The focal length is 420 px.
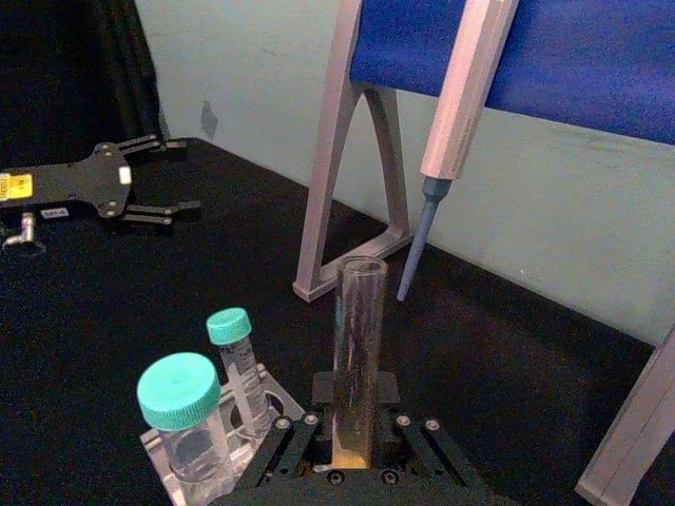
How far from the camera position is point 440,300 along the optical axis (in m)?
0.411

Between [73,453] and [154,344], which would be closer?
[73,453]

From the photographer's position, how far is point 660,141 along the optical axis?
0.200m

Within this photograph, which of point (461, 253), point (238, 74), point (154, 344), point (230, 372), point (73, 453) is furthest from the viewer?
point (238, 74)

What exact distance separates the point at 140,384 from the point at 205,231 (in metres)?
0.372

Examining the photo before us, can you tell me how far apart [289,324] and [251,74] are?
432mm

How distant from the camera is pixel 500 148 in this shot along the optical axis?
1.289 feet

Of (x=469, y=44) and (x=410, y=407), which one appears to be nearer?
(x=469, y=44)

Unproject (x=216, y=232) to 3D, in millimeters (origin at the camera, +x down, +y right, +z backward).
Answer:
(-27, -151, -533)

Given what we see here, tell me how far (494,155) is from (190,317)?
0.332m

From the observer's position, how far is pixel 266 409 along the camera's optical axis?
236 millimetres

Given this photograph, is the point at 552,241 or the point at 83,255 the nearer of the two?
the point at 552,241

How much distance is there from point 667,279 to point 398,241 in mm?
250

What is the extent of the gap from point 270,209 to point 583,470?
44.9 centimetres

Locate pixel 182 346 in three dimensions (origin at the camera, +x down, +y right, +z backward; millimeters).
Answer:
(82, -134, -366)

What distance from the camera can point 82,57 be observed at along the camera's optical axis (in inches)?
32.92

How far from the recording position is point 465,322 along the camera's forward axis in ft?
1.268

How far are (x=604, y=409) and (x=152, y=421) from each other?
311 mm

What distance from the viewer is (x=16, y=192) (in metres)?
0.317

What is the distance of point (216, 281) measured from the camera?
1.459 ft

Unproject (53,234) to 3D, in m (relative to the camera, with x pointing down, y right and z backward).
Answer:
(-0.024, -0.365, -0.533)

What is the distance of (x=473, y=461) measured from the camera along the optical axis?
10.90 inches

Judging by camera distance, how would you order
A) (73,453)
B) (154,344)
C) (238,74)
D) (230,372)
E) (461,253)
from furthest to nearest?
(238,74) > (461,253) > (154,344) > (73,453) > (230,372)
